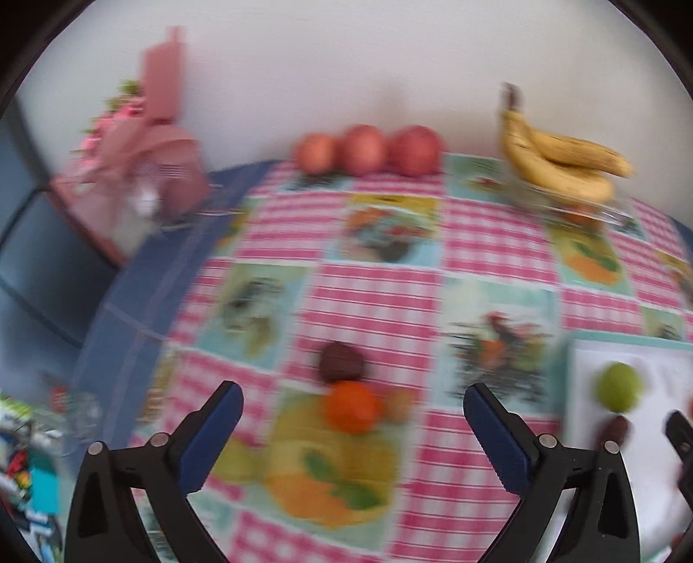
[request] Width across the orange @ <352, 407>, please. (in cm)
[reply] It's about 4.0 cm across.
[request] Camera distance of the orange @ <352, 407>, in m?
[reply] The orange @ <352, 407> sits about 0.166 m away.
